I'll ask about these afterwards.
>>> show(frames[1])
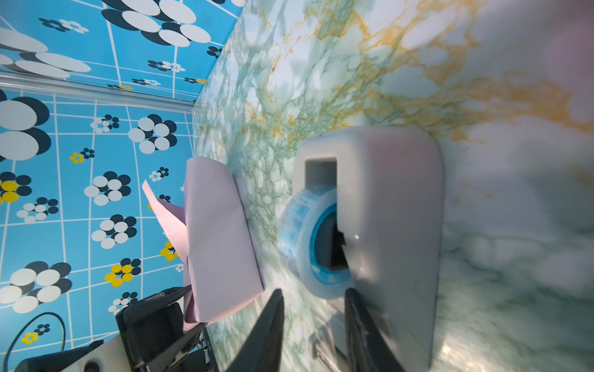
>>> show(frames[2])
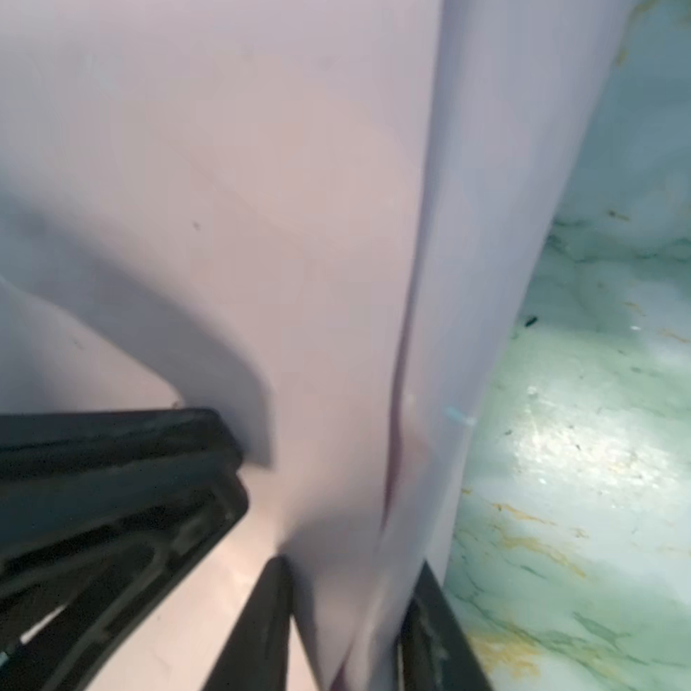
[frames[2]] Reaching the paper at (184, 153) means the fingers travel 2.2 cm to the left, 7.6 cm up and 0.8 cm forward.
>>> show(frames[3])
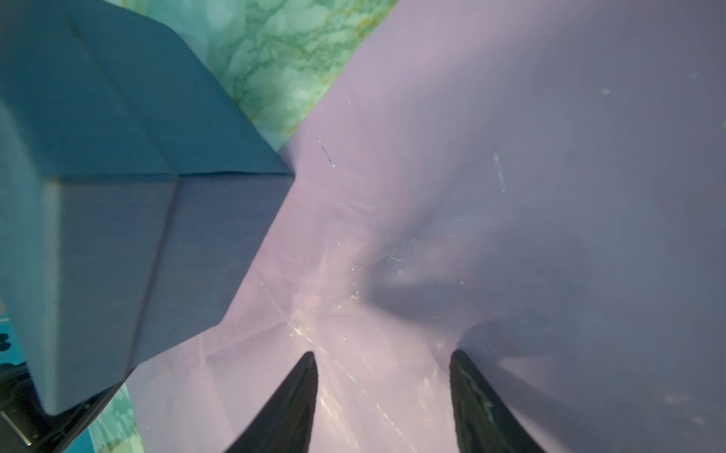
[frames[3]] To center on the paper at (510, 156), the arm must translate right.
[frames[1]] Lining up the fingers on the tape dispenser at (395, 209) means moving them 3.2 cm to the right and 4.3 cm up.
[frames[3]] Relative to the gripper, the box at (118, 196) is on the left.
